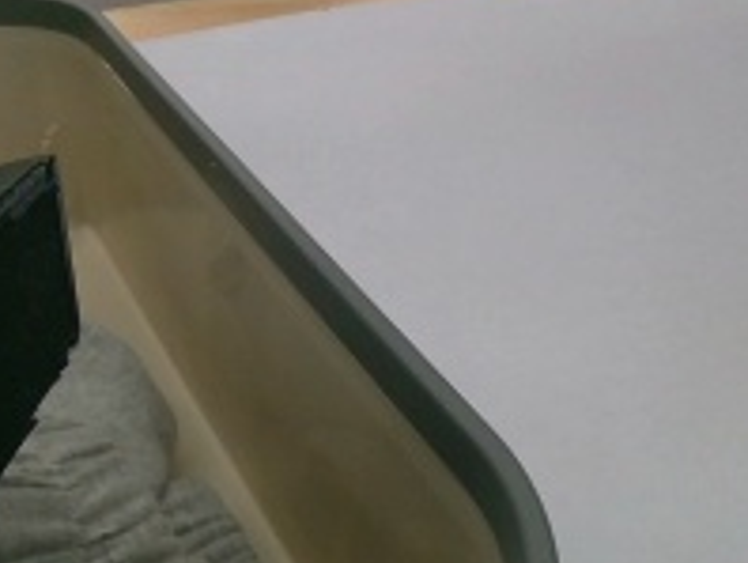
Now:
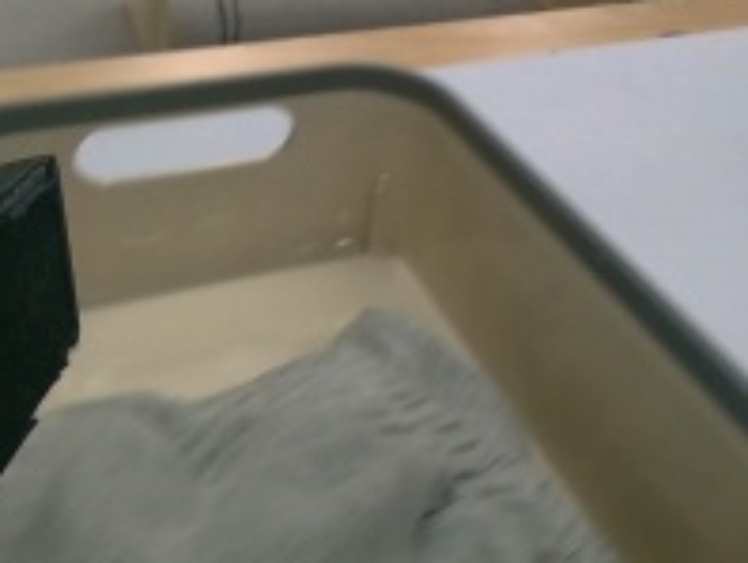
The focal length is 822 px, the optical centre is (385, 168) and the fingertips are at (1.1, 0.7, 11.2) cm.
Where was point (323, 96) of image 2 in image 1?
out of view
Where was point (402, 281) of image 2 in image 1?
[96, 256]
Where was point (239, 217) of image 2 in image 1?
out of view
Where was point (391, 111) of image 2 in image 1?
[41, 47]
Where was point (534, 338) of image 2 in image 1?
[212, 315]
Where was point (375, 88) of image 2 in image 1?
[20, 22]
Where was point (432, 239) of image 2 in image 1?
[111, 202]
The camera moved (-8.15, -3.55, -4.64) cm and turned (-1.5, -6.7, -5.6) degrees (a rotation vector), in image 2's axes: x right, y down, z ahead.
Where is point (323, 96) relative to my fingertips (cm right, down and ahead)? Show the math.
Same point in image 1: out of view, so can't triangulate
Estimated depth ≈ 33.2 cm
Right of the camera = (x - centre x) · depth / focal length = (323 - 385) · 33.2 / 822 = -2.5 cm
Down from the camera = (y - centre y) · depth / focal length = (96 - 168) · 33.2 / 822 = -2.9 cm
From the fingertips = (right, down, depth) - fingertips = (-2.5, -2.9, 33.2) - (1.1, 0.7, 11.2) = (-3.6, -3.6, 22.0) cm
Between the fingers? no
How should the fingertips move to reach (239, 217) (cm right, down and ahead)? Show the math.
Same point in image 1: out of view, so can't triangulate
Estimated depth ≈ 33.9 cm
Right of the camera = (x - centre x) · depth / focal length = (239 - 385) · 33.9 / 822 = -6.0 cm
Down from the camera = (y - centre y) · depth / focal length = (217 - 168) · 33.9 / 822 = 2.0 cm
From the fingertips = (right, down, depth) - fingertips = (-6.0, 2.0, 33.9) - (1.1, 0.7, 11.2) = (-7.1, 1.3, 22.7) cm
Between the fingers? no
